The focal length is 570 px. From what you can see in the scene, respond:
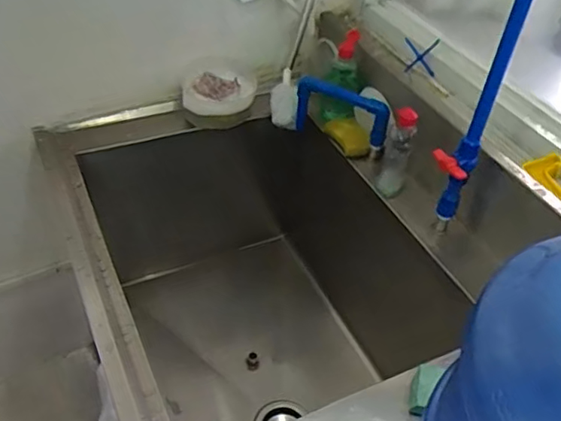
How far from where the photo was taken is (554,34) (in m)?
1.26

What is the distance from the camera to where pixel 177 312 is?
1.24 m

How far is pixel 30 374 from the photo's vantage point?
1.34 metres

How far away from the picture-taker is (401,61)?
3.532ft

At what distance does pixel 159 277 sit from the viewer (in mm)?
1240

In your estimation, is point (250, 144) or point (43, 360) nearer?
point (250, 144)

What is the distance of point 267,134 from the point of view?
3.601 feet

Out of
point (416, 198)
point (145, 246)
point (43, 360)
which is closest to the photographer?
point (416, 198)

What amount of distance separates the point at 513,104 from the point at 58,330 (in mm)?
1072

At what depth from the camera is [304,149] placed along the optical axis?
111.6 centimetres

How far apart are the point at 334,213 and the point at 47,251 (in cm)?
60.1

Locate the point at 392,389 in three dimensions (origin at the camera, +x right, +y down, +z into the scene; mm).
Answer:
(137, 219, 696)

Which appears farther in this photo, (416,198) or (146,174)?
(146,174)

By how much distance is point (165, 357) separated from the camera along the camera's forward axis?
1.11m

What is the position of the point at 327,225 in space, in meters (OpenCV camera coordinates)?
(0.104, 0.032, 1.252)

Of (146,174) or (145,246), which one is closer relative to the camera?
(146,174)

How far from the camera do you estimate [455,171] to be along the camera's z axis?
804 millimetres

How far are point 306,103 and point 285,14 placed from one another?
19.6cm

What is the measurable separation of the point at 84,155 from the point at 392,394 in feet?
2.06

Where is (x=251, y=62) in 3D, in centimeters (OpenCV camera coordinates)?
(-5.9, -30.2, 115.7)

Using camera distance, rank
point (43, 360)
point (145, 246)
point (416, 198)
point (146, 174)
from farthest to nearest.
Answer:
point (43, 360) > point (145, 246) > point (146, 174) > point (416, 198)

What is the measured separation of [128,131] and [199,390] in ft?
1.62

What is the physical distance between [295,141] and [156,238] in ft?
1.15
